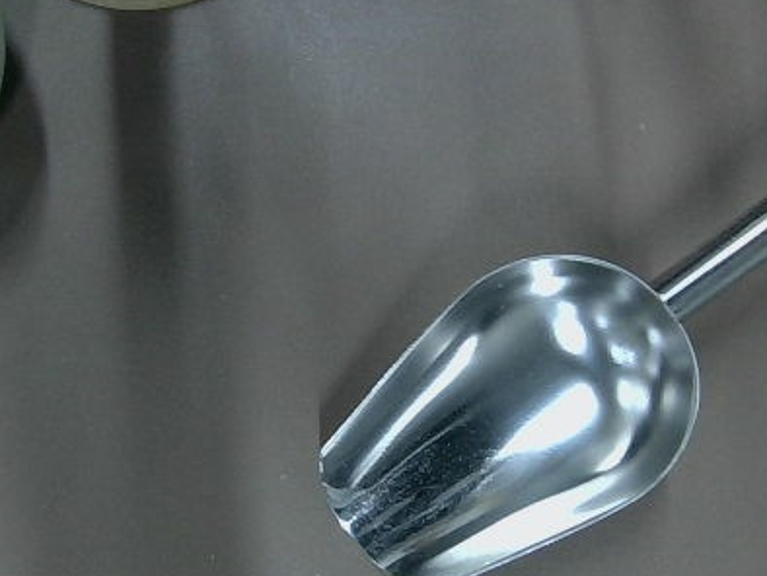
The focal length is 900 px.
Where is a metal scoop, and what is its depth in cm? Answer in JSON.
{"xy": [542, 407], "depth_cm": 34.3}
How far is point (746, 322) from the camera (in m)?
0.360
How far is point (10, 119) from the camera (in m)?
0.373
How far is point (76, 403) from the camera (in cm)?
36.9
